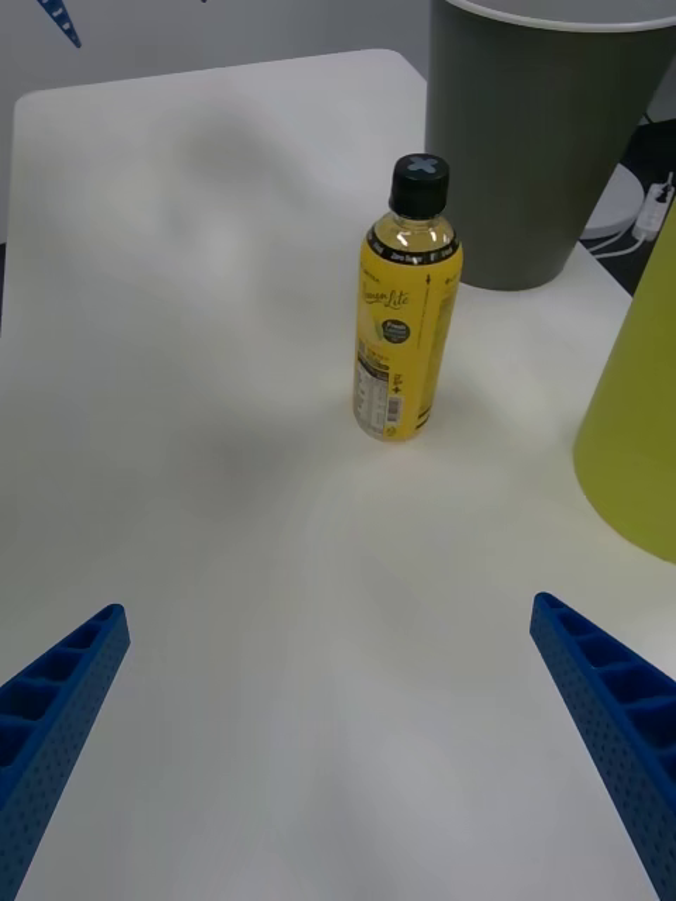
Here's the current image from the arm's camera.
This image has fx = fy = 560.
1. which is deeper the plastic bottle near [406, 306] or the gray bin near [541, 142]
Answer in a sentence.
Of the plastic bottle near [406, 306] and the gray bin near [541, 142], the more distant from the viewpoint is the gray bin.
2. The plastic bottle near [406, 306] width? Answer in a sentence.
The real width of the plastic bottle near [406, 306] is roughly 60mm.
3. Checking: how far is the green bin near [638, 438] from my camera right now? Answer in a sentence.
Seen from the camera, the green bin near [638, 438] lies at a depth of 343mm.
